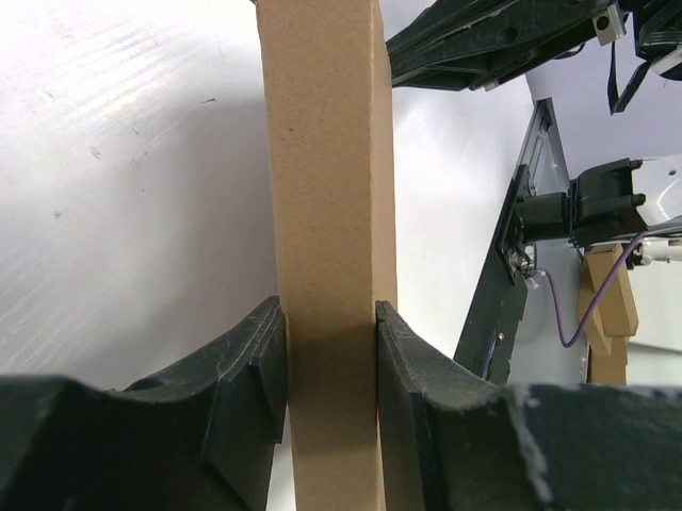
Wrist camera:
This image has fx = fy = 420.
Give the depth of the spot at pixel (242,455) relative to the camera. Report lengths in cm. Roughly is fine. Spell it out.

eight centimetres

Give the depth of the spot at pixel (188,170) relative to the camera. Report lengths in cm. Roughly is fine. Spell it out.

nineteen centimetres

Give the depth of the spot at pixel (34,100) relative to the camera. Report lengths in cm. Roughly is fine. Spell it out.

fifteen centimetres

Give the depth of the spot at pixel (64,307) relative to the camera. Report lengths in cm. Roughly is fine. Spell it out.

fifteen centimetres

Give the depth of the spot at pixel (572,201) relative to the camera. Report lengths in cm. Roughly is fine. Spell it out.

fifty-two centimetres

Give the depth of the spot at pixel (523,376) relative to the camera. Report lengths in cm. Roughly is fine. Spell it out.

fifty-six centimetres

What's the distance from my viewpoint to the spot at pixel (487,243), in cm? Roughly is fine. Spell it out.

forty-nine centimetres

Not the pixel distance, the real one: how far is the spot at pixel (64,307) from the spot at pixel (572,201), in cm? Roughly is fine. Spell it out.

fifty-five centimetres

